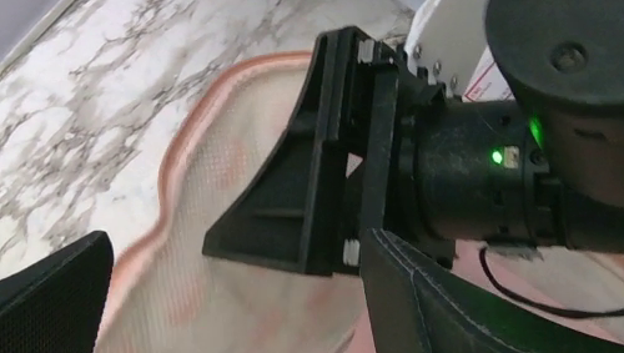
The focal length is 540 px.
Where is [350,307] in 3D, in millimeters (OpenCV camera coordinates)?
(24, 88, 366)

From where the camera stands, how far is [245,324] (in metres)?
0.37

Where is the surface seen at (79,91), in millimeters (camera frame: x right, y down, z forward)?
(-240, -87, 535)

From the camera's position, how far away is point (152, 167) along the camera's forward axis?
469 millimetres

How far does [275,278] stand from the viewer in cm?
37.7

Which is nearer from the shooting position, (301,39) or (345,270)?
(345,270)

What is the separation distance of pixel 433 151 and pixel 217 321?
234 mm

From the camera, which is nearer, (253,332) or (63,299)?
(63,299)

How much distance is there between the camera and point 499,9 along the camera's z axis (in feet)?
0.43

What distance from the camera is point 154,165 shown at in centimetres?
47.0

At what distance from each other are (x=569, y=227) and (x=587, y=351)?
0.12 meters

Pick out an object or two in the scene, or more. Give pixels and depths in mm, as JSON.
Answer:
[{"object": "peach-orange two-lobed zip laundry bag", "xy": [215, 329], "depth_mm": 377}]

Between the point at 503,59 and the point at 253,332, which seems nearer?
the point at 503,59

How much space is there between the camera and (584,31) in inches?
4.66

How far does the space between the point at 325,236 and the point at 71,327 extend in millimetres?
111

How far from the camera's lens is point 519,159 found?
0.615 feet

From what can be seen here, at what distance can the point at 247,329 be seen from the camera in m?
0.37

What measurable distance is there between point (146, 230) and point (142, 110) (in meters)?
0.13
